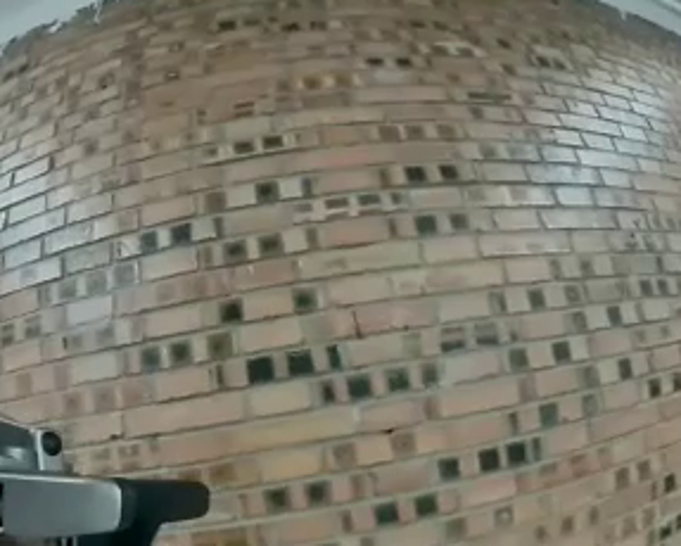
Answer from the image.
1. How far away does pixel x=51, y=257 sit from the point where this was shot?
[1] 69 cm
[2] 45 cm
1
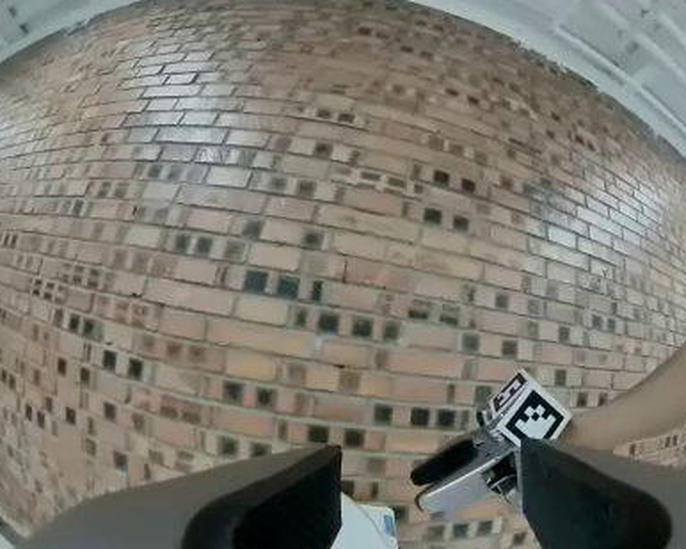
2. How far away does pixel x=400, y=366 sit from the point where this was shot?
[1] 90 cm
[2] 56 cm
2
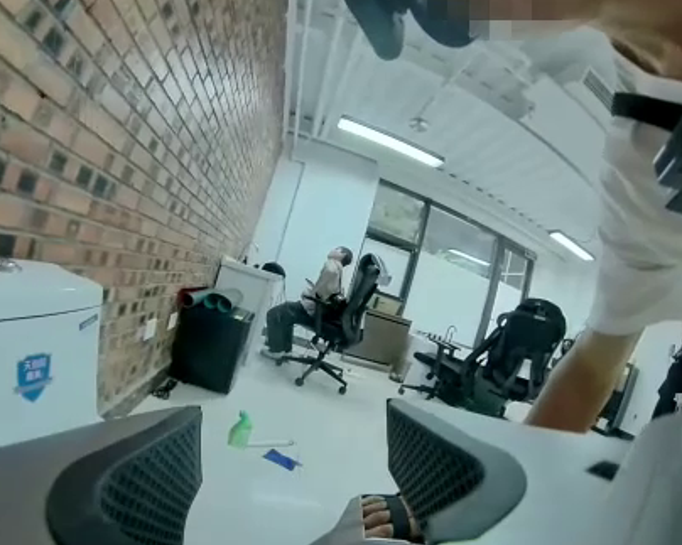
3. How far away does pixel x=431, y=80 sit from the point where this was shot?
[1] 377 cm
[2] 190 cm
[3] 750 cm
2
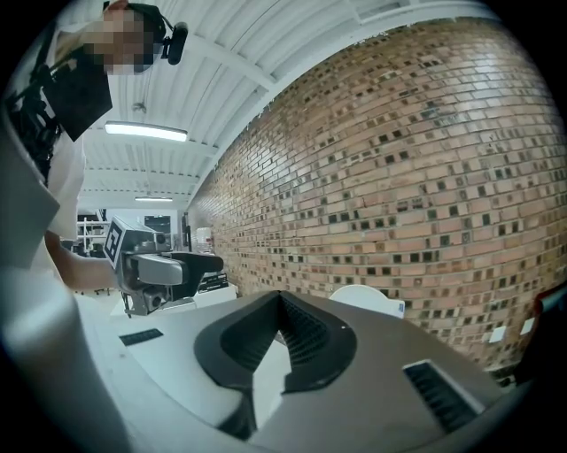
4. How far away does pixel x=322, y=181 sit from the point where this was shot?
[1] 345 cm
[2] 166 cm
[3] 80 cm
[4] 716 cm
3
